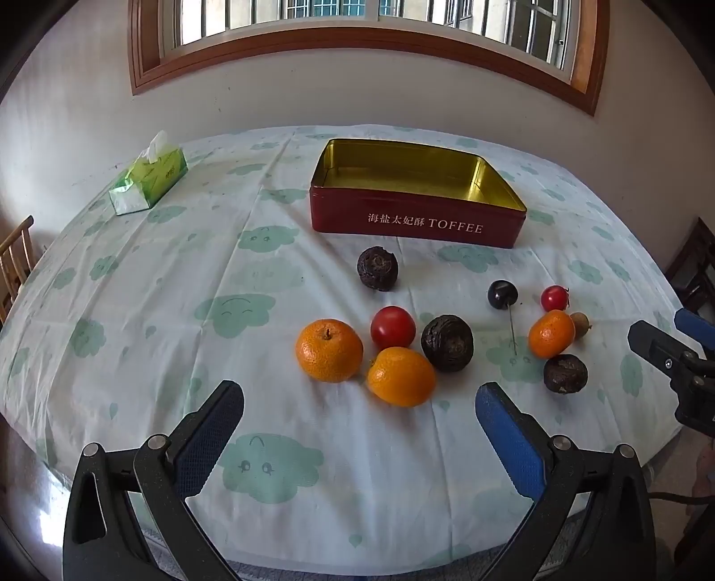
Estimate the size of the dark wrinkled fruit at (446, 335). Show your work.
True size ≈ 3.9 cm
Opposite edges: (445, 314), (449, 371)
Apparent size = √((449 − 445)² + (371 − 314)²) = 57 px
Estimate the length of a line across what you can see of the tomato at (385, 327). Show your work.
True size ≈ 3.0 cm
Opposite edges: (370, 329), (414, 324)
Apparent size = √((414 − 370)² + (329 − 324)²) = 44 px
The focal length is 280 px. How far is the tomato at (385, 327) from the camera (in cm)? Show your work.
Depth = focal length × true size ÷ apparent size = 280 × 3.0 ÷ 44 = 19.1 cm
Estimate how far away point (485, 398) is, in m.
0.098
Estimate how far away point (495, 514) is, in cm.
11.6
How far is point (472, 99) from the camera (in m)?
0.583
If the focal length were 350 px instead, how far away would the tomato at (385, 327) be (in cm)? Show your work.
Depth = focal length × true size ÷ apparent size = 350 × 3.0 ÷ 44 = 23.9 cm
